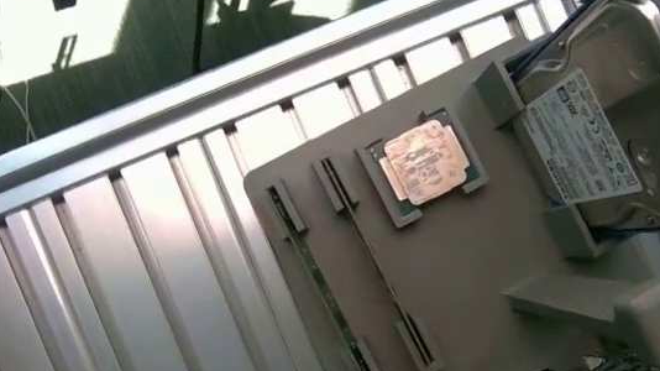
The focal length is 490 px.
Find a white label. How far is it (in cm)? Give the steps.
Location: (566, 123)
Opposite edges: (549, 90), (605, 197)
Span in the image = sqrt((605 - 549)^2 + (197 - 90)^2) = 121 px
Physical span ≈ 6.1 cm
Distance from the camera = focal length * physical span / span in the image = 490 * 6.1 / 121 = 24.7 cm
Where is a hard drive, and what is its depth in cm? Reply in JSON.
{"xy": [627, 135], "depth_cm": 20.9}
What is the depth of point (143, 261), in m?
0.314
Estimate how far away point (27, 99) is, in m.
1.157
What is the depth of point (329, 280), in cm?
30.9
